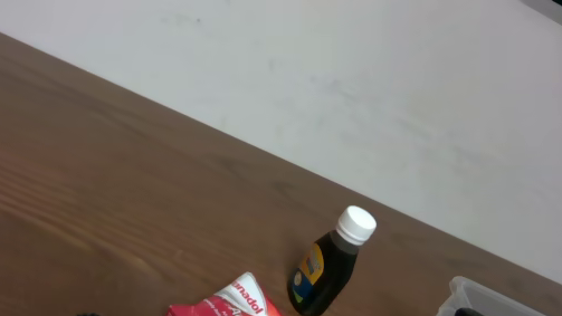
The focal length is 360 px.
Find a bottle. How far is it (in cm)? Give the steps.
Location: (318, 278)
Endpoints: (312, 246), (350, 275)
Apparent size = sqrt((350 - 312)**2 + (275 - 246)**2) = 48 px
True size ~ 4.2 cm
Distance from the camera = focal length * true size / apparent size = 360 * 4.2 / 48 = 31.5 cm
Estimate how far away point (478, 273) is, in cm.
58.8
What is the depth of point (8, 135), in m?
0.377
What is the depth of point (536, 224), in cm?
64.1
